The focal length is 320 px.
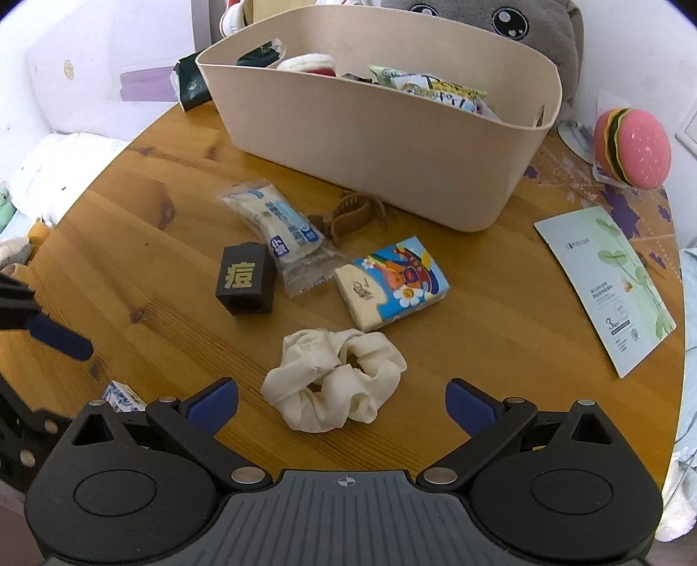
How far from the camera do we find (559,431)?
6.4cm

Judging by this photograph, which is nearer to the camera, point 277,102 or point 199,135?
point 277,102

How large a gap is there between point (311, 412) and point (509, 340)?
14.7 cm

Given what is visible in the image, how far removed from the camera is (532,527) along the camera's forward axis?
38 mm

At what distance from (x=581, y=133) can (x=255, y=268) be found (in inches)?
17.67

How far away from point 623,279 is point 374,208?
25.0cm

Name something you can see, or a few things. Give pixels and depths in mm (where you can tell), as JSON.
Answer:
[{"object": "pale green booklet", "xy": [605, 283], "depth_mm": 226}, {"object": "black cube", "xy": [245, 278], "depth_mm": 207}, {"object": "wrapped snack", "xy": [279, 227], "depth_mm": 234}, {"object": "scrunchie", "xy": [333, 379], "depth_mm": 174}, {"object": "grey plush toy", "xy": [514, 26]}, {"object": "pink burger toy", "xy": [634, 145]}]

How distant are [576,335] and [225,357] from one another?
0.27 meters

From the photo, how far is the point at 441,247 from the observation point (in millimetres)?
249

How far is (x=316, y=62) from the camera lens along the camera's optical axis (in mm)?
266

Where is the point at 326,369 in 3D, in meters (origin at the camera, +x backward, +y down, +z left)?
(-0.174, 0.034, 0.010)

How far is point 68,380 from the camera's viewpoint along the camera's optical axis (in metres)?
0.21

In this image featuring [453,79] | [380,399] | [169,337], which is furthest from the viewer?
[453,79]

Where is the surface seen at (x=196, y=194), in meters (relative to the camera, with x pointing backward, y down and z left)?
(-0.289, -0.113, 0.149)

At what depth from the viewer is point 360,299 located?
0.21m

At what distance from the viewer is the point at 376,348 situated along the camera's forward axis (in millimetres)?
192

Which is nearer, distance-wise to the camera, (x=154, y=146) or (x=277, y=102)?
(x=277, y=102)

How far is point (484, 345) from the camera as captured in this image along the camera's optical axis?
8.46 inches
